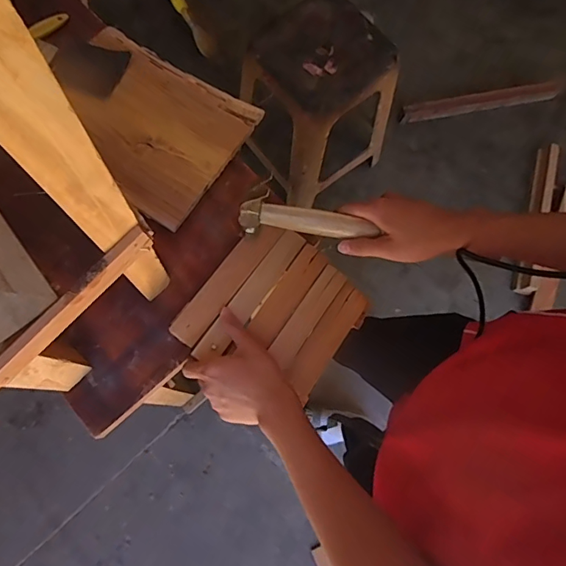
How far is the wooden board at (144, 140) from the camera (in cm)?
69.4
